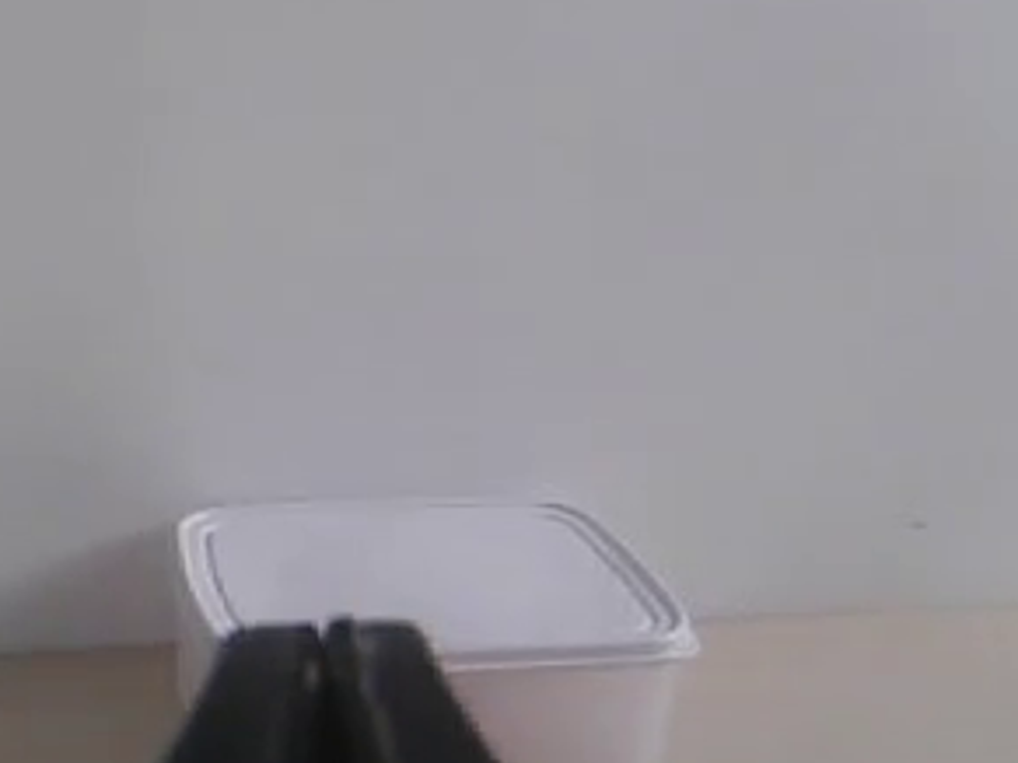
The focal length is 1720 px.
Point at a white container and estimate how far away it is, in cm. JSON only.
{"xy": [543, 628], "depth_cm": 62.6}
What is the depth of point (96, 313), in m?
0.665
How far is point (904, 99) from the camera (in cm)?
70.9
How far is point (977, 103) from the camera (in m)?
0.717
